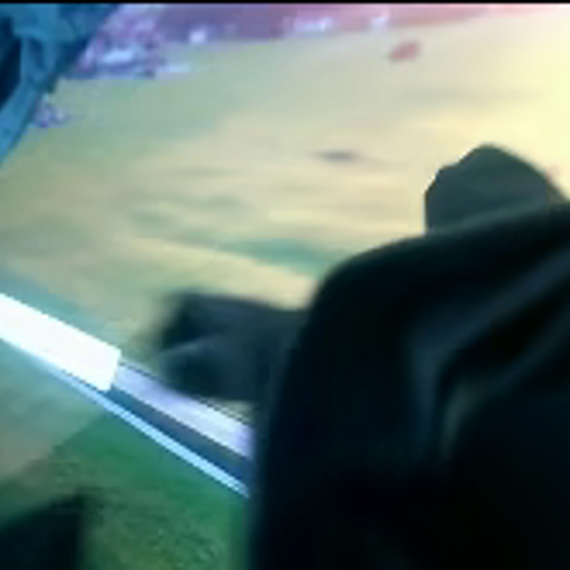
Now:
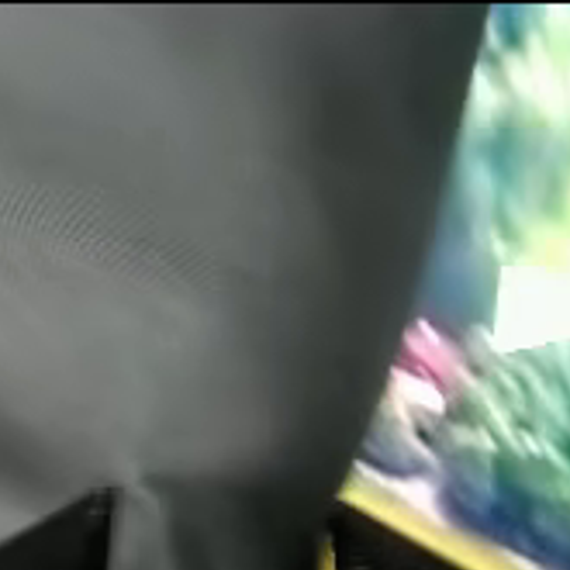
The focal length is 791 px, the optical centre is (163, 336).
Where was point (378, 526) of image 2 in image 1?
on the gripper
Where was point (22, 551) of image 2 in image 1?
on the gripper
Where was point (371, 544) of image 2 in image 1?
on the gripper
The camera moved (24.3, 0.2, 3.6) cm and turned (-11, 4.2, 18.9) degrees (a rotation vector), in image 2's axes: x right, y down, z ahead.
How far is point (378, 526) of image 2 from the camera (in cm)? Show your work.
Match in image 1: it moves with the camera, so can't triangulate
Depth by eye ≈ 16.5 cm
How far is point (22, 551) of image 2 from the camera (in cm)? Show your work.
Match in image 1: it moves with the camera, so can't triangulate
Depth by eye ≈ 15.0 cm
